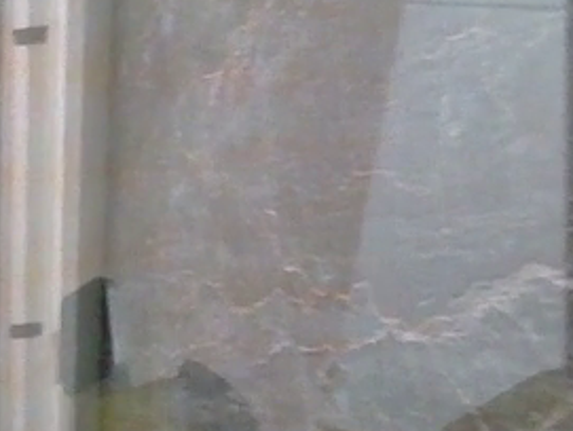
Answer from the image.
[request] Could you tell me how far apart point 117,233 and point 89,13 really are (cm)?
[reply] approximately 6.2 cm
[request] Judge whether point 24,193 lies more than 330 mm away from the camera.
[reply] no
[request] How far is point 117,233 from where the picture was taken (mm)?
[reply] approximately 249 mm
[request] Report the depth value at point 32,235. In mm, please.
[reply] approximately 245 mm
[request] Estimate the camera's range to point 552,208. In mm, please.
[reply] approximately 105 mm
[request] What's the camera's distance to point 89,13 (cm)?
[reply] approximately 24.3 cm
